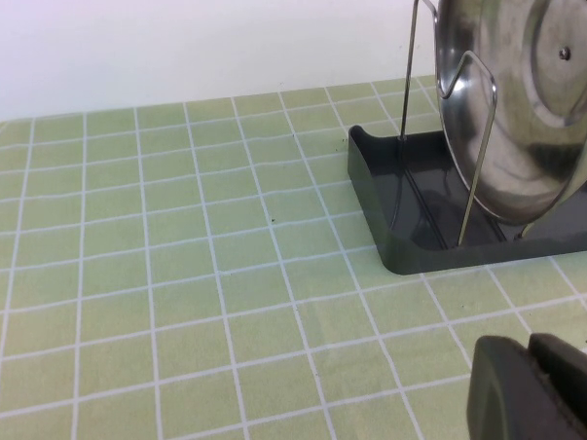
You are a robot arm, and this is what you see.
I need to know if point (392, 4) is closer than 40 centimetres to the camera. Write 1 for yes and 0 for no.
0

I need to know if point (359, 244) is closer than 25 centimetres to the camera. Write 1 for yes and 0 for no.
0

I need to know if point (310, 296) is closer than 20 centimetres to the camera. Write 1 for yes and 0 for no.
0

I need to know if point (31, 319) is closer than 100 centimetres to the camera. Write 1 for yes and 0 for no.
1

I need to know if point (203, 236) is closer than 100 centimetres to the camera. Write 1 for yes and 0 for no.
1

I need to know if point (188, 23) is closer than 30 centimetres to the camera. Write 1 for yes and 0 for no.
0

